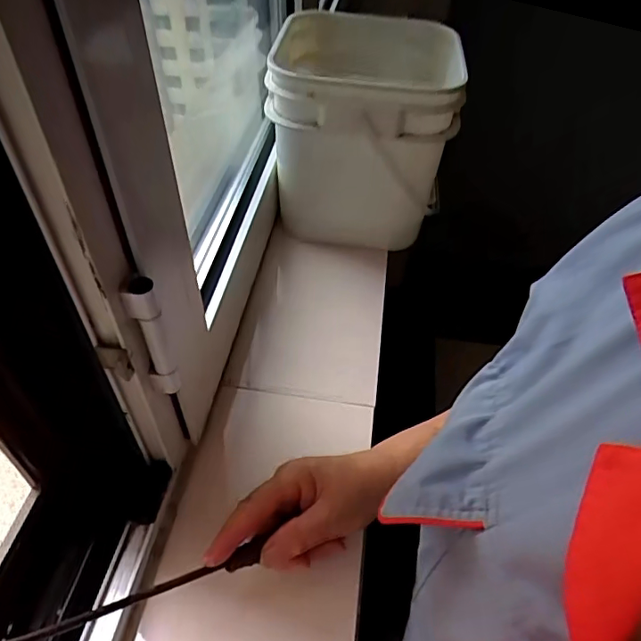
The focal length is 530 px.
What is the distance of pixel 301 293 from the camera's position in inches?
27.74

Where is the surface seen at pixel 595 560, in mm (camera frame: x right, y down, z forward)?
(95, 83, 181)

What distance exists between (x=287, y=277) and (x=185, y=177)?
17.8 centimetres

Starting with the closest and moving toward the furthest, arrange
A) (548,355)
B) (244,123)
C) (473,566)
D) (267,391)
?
1. (473,566)
2. (548,355)
3. (267,391)
4. (244,123)

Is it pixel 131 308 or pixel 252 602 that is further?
pixel 252 602

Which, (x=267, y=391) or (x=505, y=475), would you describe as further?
(x=267, y=391)

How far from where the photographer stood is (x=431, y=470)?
276 millimetres

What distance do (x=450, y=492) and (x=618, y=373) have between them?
0.098 meters

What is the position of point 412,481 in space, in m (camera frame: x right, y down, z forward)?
(0.048, 0.085, 0.277)

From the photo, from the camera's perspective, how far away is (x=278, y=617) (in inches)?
14.09

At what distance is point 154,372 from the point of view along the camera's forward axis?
0.342 metres

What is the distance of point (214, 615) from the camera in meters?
0.352

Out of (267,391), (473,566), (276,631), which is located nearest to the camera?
(473,566)

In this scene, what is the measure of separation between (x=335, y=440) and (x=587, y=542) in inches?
12.69

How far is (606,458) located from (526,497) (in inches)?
2.11

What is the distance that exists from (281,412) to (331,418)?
47 mm

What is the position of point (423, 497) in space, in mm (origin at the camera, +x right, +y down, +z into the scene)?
(53, 90, 268)

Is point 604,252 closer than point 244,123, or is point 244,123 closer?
point 604,252

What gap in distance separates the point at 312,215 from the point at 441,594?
40.9 centimetres

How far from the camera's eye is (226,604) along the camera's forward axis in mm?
357

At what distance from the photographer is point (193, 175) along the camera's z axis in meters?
0.658

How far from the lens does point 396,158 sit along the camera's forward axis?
20.97 inches

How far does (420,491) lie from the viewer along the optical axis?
270mm
